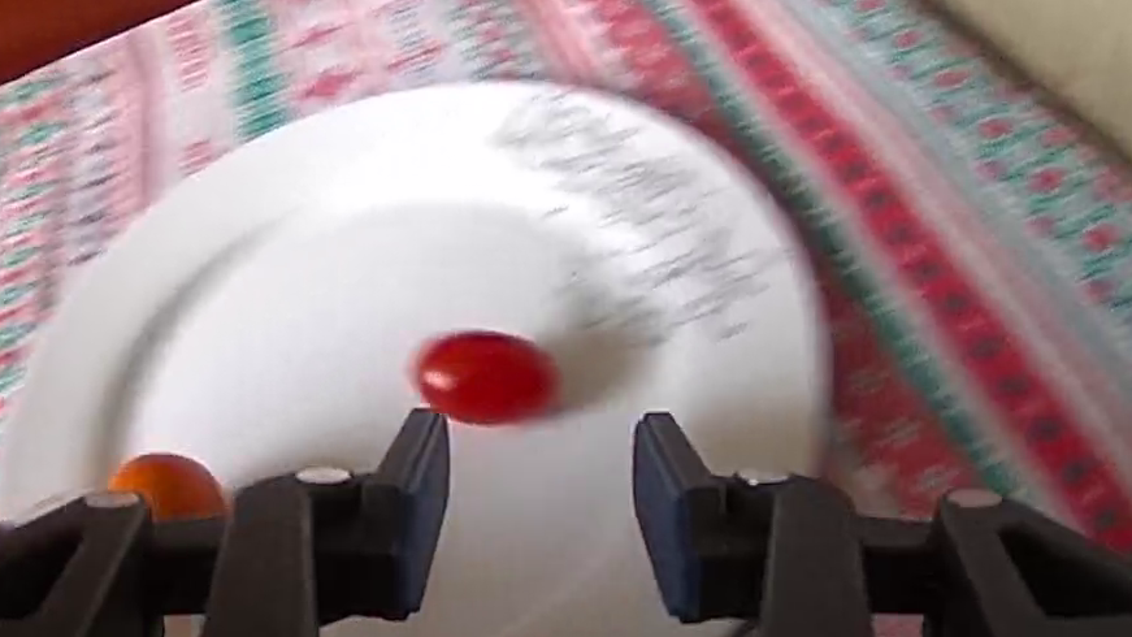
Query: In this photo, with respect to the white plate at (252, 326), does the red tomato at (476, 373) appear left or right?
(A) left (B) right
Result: (B)
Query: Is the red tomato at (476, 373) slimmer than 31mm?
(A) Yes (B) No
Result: (A)
